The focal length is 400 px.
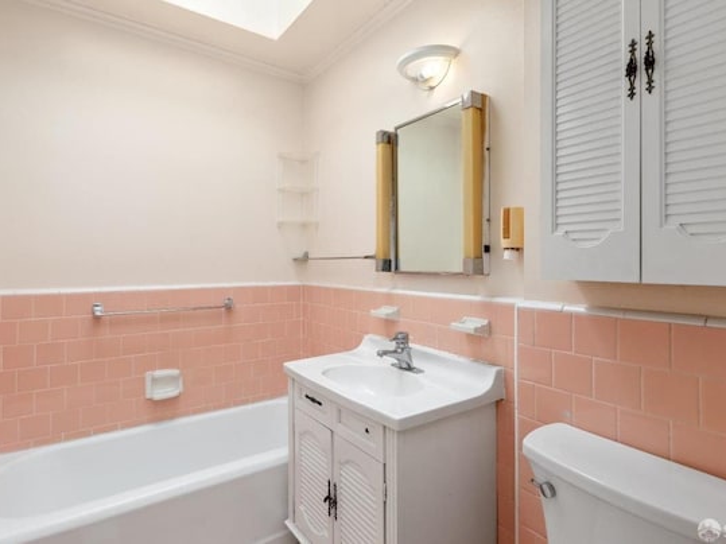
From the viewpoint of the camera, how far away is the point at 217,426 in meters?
2.40

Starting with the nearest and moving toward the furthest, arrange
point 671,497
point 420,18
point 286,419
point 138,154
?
point 671,497, point 420,18, point 138,154, point 286,419

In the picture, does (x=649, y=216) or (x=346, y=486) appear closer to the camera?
(x=649, y=216)

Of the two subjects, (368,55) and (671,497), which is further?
(368,55)

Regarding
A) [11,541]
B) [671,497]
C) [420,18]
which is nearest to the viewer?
[671,497]

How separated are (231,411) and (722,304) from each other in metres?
2.39

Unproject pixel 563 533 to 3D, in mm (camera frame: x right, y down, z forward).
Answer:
(518, 676, 1025)

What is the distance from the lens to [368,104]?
2181mm

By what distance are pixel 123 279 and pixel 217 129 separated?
41.0 inches

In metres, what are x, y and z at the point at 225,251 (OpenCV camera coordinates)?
(-0.86, -0.13, 2.48)

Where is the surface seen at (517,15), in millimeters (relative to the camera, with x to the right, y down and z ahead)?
(563, -934, 1444)

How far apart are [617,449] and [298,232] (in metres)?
2.18

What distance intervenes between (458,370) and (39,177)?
2188mm

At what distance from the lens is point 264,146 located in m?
2.63

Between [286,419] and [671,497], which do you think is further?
[286,419]

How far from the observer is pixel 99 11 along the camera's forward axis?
2.05 meters

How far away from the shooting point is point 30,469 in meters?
1.87

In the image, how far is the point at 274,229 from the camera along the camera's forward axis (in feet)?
8.76

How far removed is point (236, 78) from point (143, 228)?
43.6 inches

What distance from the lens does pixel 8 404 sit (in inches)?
74.2

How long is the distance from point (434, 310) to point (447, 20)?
126cm

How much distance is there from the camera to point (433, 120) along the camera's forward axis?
1.79 metres

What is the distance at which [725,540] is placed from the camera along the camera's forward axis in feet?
2.49
